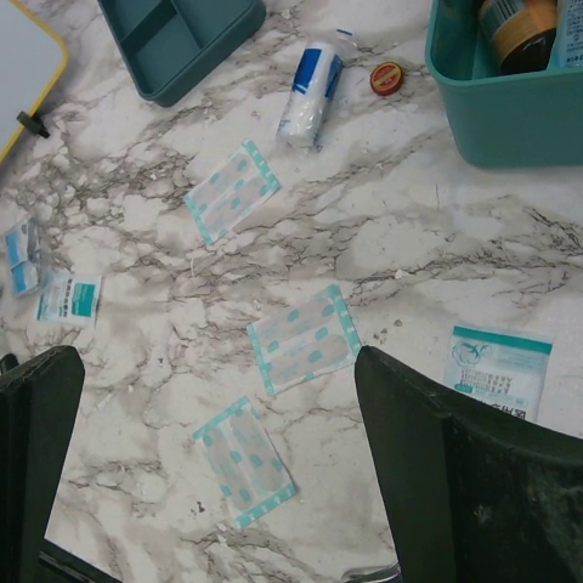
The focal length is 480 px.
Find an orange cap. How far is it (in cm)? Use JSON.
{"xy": [389, 75], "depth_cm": 38.3}
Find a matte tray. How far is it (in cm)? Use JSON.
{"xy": [173, 41], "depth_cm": 52.5}
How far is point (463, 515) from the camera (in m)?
0.08
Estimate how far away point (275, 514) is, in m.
0.38
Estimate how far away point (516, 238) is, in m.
0.32
